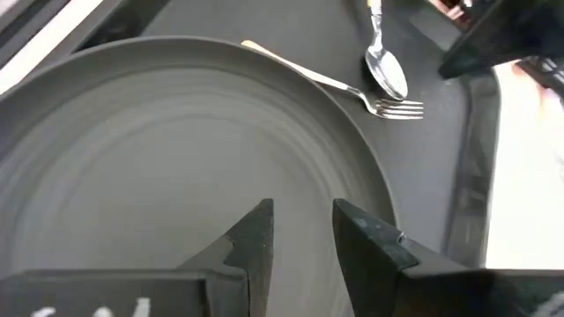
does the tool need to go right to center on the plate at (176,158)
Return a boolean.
false
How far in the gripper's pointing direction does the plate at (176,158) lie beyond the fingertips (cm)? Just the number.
7.7
